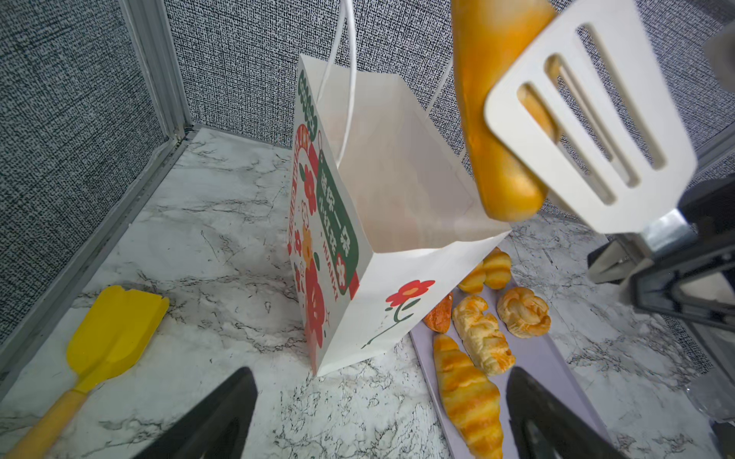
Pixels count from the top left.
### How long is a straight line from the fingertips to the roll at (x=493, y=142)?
The fingertips are 9.4 cm from the roll at (x=493, y=142).

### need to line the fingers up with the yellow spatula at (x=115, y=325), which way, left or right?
Looks like left.

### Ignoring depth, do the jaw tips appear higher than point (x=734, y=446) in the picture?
Yes.

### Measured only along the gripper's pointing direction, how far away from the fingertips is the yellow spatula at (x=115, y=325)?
About 15.3 cm.

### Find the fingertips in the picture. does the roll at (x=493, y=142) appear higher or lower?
The roll at (x=493, y=142) is higher in the picture.

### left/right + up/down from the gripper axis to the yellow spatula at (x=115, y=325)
The alignment correction needed for the yellow spatula at (x=115, y=325) in gripper coordinates is 28.8 cm to the left and 12.2 cm down.

